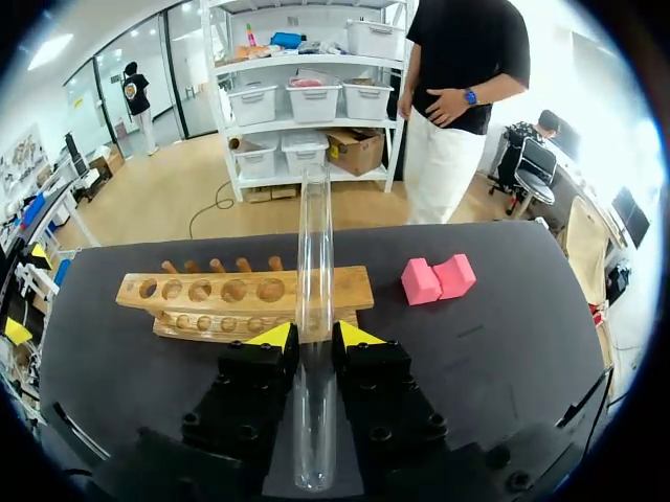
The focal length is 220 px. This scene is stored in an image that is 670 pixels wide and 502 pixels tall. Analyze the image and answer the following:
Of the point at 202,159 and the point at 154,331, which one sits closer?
the point at 154,331

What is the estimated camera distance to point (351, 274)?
168 millimetres

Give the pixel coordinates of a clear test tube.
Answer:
(315,241)

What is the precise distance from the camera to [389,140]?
4.754 feet

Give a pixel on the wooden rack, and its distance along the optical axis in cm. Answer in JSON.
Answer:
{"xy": [243, 296], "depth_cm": 15.9}

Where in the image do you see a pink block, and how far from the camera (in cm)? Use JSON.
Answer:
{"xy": [443, 277], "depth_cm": 24.0}

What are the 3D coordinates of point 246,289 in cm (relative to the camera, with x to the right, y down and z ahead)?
(-5.8, 3.5, 16.2)

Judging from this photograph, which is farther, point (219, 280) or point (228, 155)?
point (228, 155)

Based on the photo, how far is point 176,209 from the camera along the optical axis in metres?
1.566

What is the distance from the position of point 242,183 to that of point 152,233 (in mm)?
867

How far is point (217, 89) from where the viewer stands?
0.933m

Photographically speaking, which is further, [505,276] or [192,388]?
[505,276]

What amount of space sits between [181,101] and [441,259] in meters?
3.621

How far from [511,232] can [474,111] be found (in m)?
0.417

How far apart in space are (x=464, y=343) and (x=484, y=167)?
259.8 centimetres

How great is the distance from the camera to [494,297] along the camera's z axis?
239mm

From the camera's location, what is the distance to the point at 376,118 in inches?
46.90

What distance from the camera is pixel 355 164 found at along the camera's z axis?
1.425 metres

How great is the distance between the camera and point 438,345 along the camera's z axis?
20.5 cm

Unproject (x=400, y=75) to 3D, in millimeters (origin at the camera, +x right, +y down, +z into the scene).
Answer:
(496, -1062, 1033)
